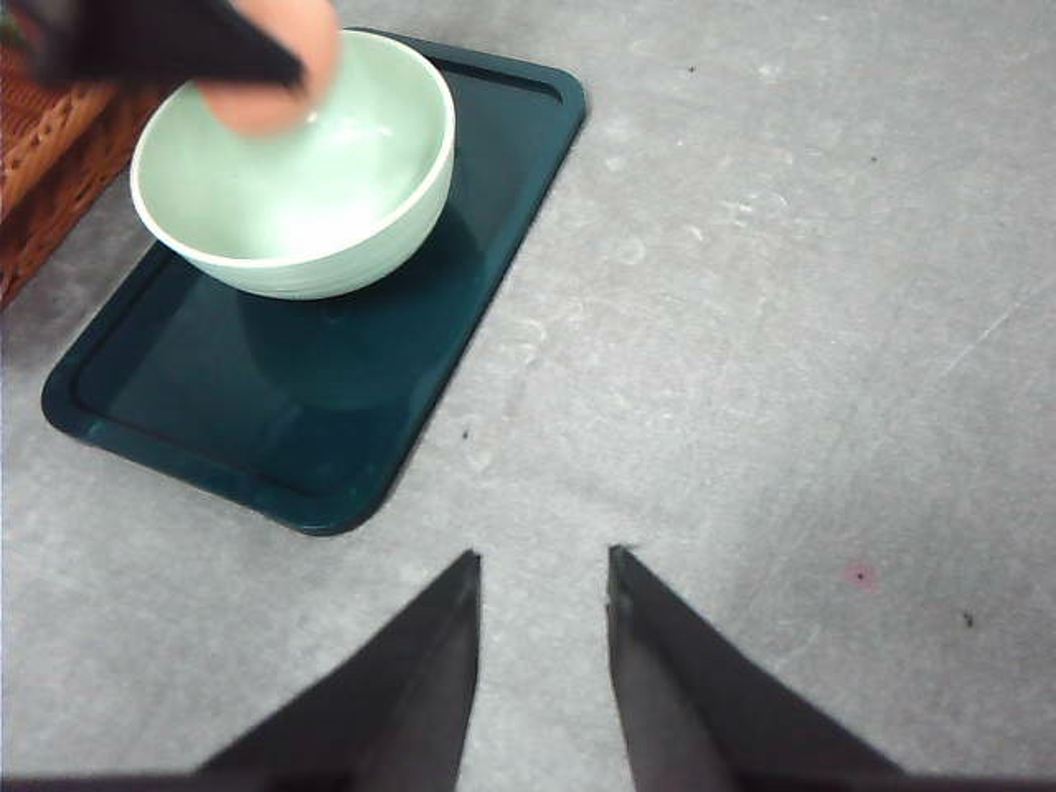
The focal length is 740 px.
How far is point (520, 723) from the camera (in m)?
0.25
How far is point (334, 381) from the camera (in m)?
0.32
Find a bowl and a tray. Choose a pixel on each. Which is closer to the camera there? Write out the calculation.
Bowl: pixel (306, 213), depth ~ 35.6 cm
Tray: pixel (287, 408), depth ~ 31.3 cm
Depths: 31.3 < 35.6
Answer: tray
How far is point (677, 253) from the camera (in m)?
0.34
